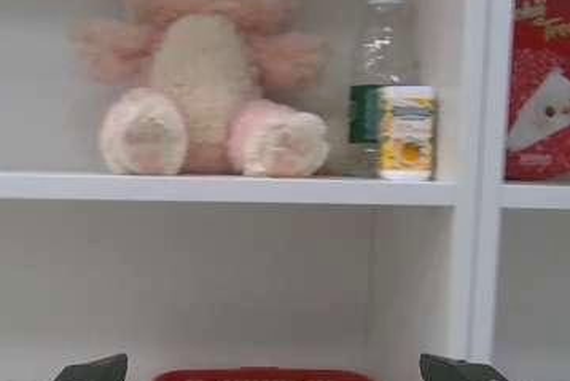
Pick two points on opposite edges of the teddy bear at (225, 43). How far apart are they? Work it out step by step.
Real size ≈ 23.4 cm
Opposite edges: (80, 43), (325, 43)
Size in pixels = 325 − 80 = 245 px
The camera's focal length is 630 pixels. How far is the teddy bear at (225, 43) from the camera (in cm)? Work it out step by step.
Depth = focal length × real size ÷ size in pixels = 630 × 23.4 ÷ 245 = 60.2 cm
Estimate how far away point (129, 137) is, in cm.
49.8
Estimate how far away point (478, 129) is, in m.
0.49
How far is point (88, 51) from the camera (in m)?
0.59
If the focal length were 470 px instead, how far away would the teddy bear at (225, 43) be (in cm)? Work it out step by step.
Depth = focal length × real size ÷ size in pixels = 470 × 23.4 ÷ 245 = 44.9 cm
